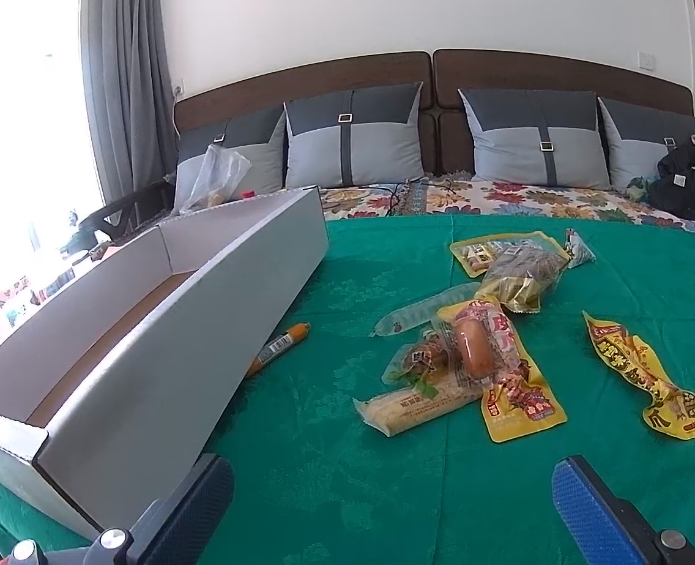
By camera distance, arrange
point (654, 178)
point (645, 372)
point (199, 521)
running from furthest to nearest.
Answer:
point (654, 178), point (645, 372), point (199, 521)

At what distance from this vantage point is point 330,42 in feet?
4.909

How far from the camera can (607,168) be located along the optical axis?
123.8 centimetres

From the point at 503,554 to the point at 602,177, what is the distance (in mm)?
1525

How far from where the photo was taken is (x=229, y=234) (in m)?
0.576

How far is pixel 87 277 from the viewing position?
475 millimetres

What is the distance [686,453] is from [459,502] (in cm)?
18.2

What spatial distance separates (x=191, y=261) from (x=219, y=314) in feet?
1.203

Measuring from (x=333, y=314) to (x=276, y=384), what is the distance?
12.1 centimetres

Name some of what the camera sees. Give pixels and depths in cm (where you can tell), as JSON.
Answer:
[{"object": "long white cardboard box", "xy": [142, 320]}, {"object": "thin orange sausage stick", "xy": [279, 347], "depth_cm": 36.0}, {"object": "pale bar", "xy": [417, 409], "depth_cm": 25.2}, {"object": "green tablecloth", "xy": [386, 510], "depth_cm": 19.5}]

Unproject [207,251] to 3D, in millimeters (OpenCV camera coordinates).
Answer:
(-231, -57, 596)

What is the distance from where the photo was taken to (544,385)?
0.253 meters

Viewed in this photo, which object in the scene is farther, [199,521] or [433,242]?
[433,242]

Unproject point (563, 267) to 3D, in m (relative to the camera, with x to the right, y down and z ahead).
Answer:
(0.243, -0.025, 0.381)

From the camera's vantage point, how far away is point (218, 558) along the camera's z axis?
0.574 feet

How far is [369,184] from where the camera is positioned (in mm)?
1424

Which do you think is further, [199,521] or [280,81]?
[280,81]

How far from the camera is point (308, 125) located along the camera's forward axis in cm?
146.3
